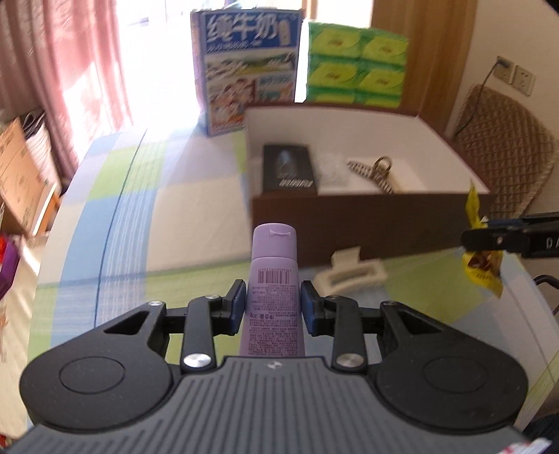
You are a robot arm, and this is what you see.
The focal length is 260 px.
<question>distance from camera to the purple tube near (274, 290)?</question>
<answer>13.8 cm</answer>
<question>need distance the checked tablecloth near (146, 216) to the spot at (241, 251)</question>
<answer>16.9 cm</answer>
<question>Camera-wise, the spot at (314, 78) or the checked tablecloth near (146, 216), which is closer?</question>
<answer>the checked tablecloth near (146, 216)</answer>
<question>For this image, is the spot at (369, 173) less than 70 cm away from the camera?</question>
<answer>yes</answer>
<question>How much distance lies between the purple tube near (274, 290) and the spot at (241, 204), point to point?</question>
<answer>27.8 cm</answer>
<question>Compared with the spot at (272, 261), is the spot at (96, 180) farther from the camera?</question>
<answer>yes</answer>
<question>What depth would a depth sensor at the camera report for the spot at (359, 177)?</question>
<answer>46.1 cm</answer>
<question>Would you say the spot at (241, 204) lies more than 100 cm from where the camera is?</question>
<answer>no</answer>
